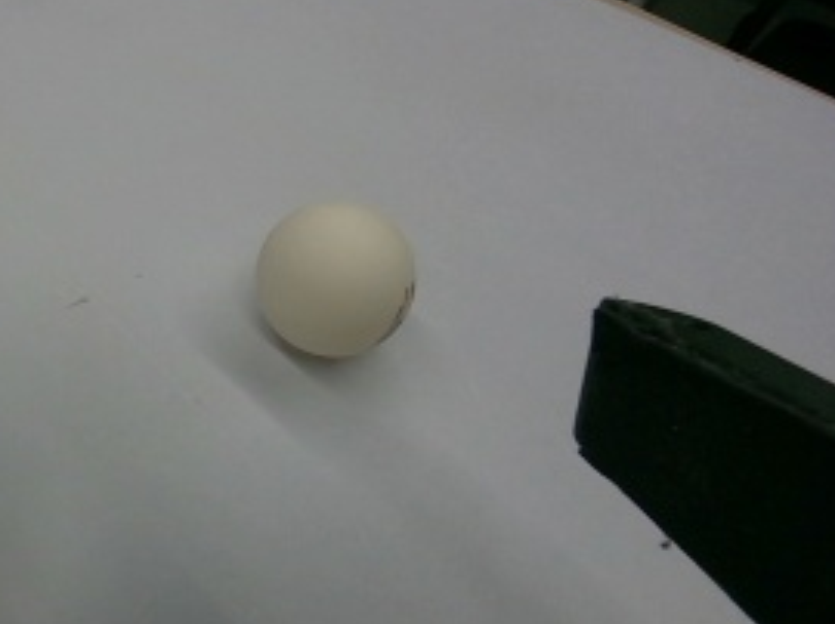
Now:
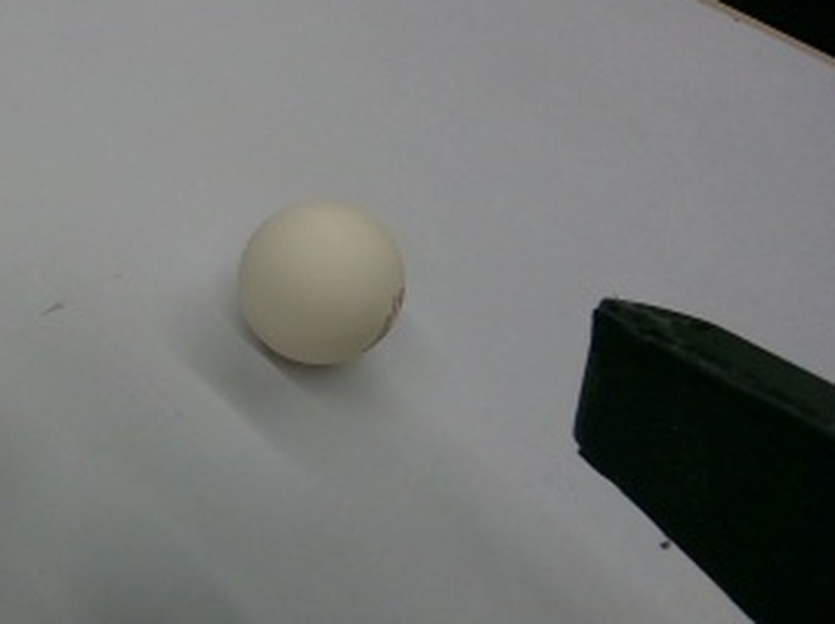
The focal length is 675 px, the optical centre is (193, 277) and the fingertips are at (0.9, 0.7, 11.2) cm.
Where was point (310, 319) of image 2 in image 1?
[325, 310]
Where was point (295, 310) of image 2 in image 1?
[310, 301]
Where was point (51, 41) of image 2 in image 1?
[74, 64]
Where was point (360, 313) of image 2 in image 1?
[373, 304]
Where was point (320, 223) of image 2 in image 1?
[334, 220]
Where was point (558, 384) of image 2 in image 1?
[561, 382]
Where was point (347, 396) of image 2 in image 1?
[360, 390]
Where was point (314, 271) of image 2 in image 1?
[329, 261]
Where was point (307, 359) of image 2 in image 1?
[322, 352]
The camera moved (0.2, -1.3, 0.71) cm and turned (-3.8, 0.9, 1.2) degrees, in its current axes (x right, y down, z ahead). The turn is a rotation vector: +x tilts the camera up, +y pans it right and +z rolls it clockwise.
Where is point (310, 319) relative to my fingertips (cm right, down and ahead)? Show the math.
Match in image 1: (325, 310)
Lens distortion: small
With the camera's turn undone = (325, 310) rotated by (3.8, -0.9, -1.2) degrees = (314, 263)
Disparity in y = 263 - 319 = -56 px
Pixels from centre = 263 - 277 = -14 px
Depth = (focal length · move down - pixels from centre · move ahead) / disparity = (675 · (-1.3) - (-14) · 0.71) / (-56) = (-877.5 - (-9.94)) / (-56) = -867.56 / (-56) = 15.5 cm
Right of the camera = (x - centre x) · depth / focal length = (310 - 193) · 15.5 / 675 = 2.7 cm
Down from the camera = (y - centre y) · depth / focal length = (319 - 277) · 15.5 / 675 = 1.0 cm
From the fingertips = (right, down, depth) - fingertips = (2.7, 1.0, 15.5) - (0.9, 0.7, 11.2) = (1.8, 0.3, 4.3) cm
Would closing now pinch that exact spot? no
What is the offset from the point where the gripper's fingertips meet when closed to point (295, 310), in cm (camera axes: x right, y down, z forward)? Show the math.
Match in image 1: (310, 301)
Lens distortion: small
With the camera's turn undone = (310, 301) rotated by (3.8, -0.9, -1.2) degrees = (299, 254)
Disparity in y = 254 - 310 = -56 px
Pixels from centre = 254 - 277 = -23 px
Depth = (focal length · move down - pixels from centre · move ahead) / disparity = (675 · (-1.3) - (-23) · 0.71) / (-56) = (-877.5 - (-16.33)) / (-56) = -861.17 / (-56) = 15.4 cm
Right of the camera = (x - centre x) · depth / focal length = (295 - 193) · 15.4 / 675 = 2.3 cm
Down from the camera = (y - centre y) · depth / focal length = (310 - 277) · 15.4 / 675 = 0.8 cm
From the fingertips = (right, down, depth) - fingertips = (2.3, 0.8, 15.4) - (0.9, 0.7, 11.2) = (1.4, 0.1, 4.2) cm
Would closing now pinch that exact spot? no
